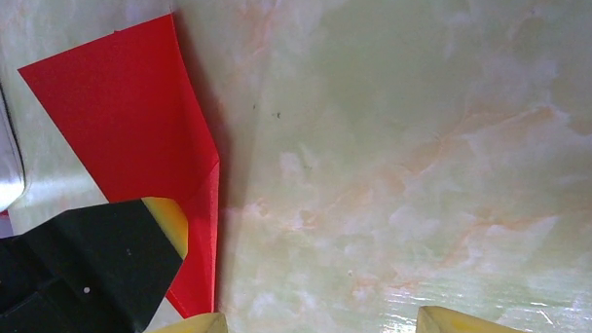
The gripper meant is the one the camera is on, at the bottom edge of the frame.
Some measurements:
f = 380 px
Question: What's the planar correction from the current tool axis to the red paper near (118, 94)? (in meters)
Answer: 0.109 m left and 0.027 m up

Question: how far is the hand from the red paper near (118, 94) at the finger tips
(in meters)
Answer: Approximately 0.177 m

